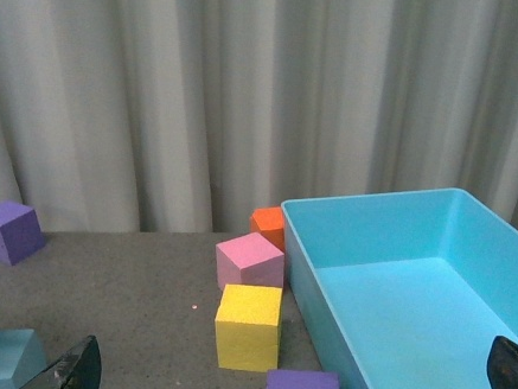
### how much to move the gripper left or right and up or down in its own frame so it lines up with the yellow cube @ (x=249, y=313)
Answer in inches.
left 0.2 and down 7.9

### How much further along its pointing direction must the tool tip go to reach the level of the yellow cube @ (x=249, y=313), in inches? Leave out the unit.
10.4

